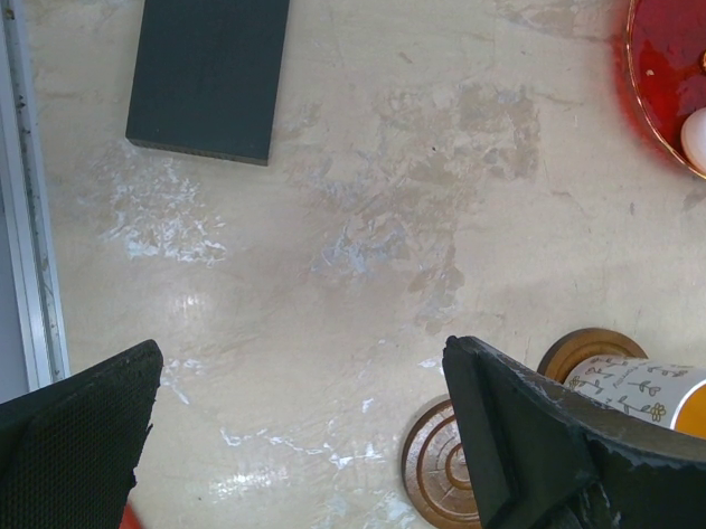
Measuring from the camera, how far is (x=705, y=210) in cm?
44.5

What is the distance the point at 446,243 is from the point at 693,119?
0.237 metres

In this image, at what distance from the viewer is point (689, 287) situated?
44.1cm

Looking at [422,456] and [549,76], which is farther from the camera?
[549,76]

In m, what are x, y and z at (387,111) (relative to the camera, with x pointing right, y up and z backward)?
(0.027, 0.123, -0.387)

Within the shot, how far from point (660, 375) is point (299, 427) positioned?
0.258m

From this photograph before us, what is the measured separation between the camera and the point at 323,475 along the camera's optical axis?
1.231ft

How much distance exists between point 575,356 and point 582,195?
0.138 metres

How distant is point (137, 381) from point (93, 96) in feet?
0.978

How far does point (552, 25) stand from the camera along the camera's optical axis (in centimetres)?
41.6

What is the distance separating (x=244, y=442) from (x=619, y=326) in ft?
1.093

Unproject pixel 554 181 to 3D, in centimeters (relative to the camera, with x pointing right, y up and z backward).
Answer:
(17.1, 7.1, -41.6)

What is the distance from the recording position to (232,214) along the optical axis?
36.3 cm

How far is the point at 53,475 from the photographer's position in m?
0.089

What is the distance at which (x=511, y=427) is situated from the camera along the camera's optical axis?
108mm

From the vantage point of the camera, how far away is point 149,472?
350 mm

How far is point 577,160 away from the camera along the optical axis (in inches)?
16.54

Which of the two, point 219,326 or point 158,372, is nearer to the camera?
point 158,372

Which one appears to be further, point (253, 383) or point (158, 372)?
point (253, 383)

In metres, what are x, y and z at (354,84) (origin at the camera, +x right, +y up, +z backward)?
(0.000, 0.143, -0.382)

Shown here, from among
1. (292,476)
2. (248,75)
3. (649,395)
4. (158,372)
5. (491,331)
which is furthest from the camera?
(491,331)

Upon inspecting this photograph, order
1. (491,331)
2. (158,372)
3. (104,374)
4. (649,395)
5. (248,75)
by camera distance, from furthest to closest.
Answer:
(491,331)
(248,75)
(649,395)
(158,372)
(104,374)

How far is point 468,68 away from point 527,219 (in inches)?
5.31
